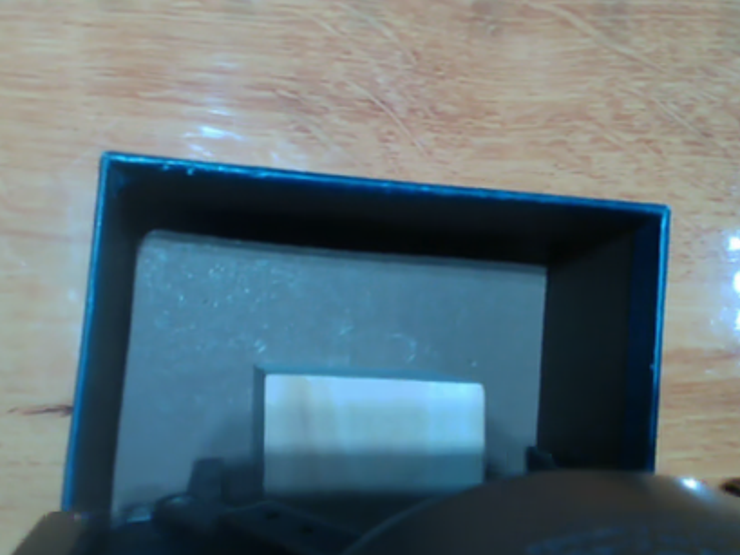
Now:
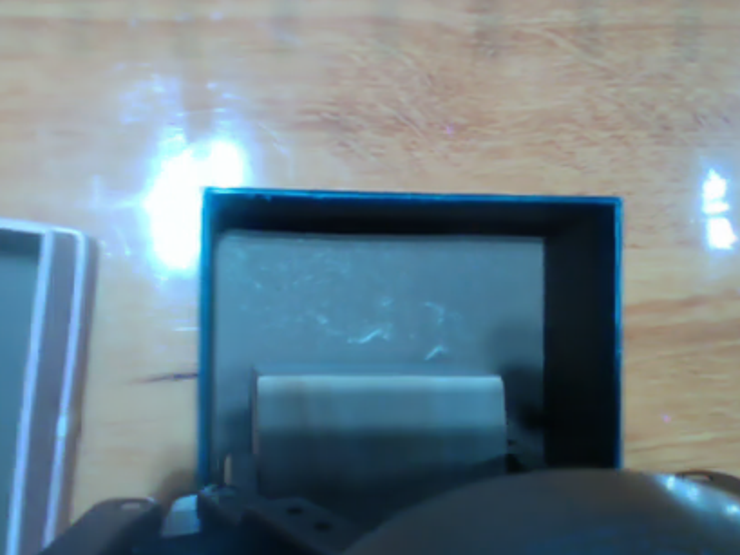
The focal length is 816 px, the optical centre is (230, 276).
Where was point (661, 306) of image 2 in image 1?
[692, 356]
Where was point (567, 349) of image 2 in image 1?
[574, 402]
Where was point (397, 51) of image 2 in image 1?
[375, 20]
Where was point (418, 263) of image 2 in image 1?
[388, 281]
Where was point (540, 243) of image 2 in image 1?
[542, 271]
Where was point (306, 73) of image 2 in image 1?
[261, 39]
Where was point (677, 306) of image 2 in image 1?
[715, 358]
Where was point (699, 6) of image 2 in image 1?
out of view
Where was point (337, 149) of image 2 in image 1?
[294, 134]
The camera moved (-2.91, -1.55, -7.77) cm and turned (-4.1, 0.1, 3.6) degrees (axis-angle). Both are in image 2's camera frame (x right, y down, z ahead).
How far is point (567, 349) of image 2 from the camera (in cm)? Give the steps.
Same point in image 1: (574, 402)
Lens distortion: small
Corrected for the turn = (574, 402) rotated by (4.1, -0.1, -3.6) degrees = (575, 321)
Disparity in y = 321 − 349 = -28 px
Pixels from centre = 321 − 276 = 45 px
Depth = (focal length × move down − pixels from centre × move ahead) ÷ disparity = (816 × (-1.55) − 45 × (-7.77)) ÷ (-28) = (-1264.8 − (-349.65)) ÷ (-28) = -915.15 ÷ (-28) = 32.7 cm
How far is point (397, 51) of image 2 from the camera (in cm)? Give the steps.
Same point in image 1: (375, 20)
Lens distortion: small
Corrected for the turn = (375, 20) rotated by (4.1, -0.1, -3.6) degrees = (359, -54)
Disparity in y = -54 − 51 = -105 px
Pixels from centre = -54 − 276 = -330 px
Depth = (focal length × move down − pixels from centre × move ahead) ÷ disparity = (816 × (-1.55) − (-330) × (-7.77)) ÷ (-105) = (-1264.8 − 2564.1) ÷ (-105) = -3828.9 ÷ (-105) = 36.5 cm
